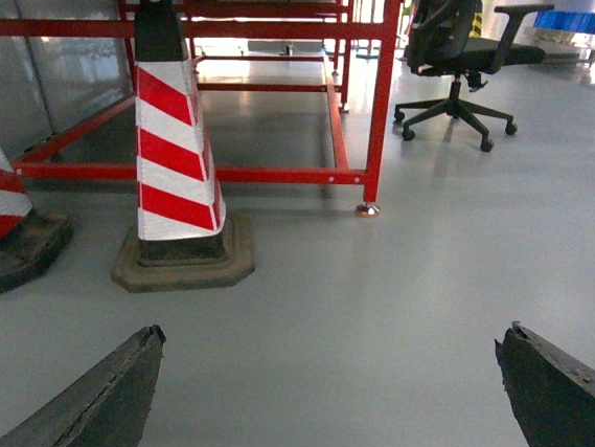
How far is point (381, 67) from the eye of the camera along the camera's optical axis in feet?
3.851

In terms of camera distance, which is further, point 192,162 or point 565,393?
point 192,162

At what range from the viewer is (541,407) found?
0.083 m

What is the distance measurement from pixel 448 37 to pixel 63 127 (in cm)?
176.2

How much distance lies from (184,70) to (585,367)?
975mm

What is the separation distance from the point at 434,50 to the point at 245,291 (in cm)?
149.7

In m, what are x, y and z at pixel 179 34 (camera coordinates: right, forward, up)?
(-0.253, 0.908, 0.405)

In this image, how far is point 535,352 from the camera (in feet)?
0.276

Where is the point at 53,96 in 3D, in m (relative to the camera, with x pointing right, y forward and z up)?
(-1.051, 1.808, 0.546)

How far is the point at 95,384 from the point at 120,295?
3.382ft

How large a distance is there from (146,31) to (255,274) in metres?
0.613

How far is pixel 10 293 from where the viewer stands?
39.94 inches

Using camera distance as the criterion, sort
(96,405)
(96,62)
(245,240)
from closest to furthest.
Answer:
(96,405)
(245,240)
(96,62)

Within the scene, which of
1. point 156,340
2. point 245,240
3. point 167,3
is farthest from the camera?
point 245,240

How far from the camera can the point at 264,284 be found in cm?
106.3

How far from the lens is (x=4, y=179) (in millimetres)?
1073

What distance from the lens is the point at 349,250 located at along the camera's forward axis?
1.212m

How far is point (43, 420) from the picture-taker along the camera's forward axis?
6.9 cm

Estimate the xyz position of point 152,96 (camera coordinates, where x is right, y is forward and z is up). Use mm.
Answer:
(-322, 934, 280)

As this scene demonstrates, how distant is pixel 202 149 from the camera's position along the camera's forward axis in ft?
3.300

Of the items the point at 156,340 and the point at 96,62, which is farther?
the point at 96,62

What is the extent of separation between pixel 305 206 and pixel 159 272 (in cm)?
58.1

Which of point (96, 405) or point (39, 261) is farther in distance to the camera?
point (39, 261)
